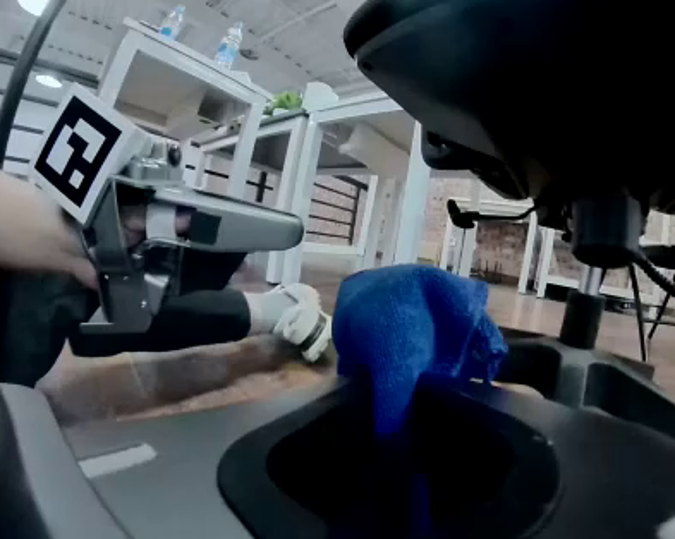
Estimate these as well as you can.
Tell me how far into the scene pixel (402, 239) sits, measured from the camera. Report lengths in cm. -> 72.1 cm.
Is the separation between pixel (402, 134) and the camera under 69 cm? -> No.
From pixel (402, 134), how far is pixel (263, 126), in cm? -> 71.8 cm.
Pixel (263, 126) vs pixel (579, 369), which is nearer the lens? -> Pixel (579, 369).
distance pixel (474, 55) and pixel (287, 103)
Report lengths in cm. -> 133.4 cm.
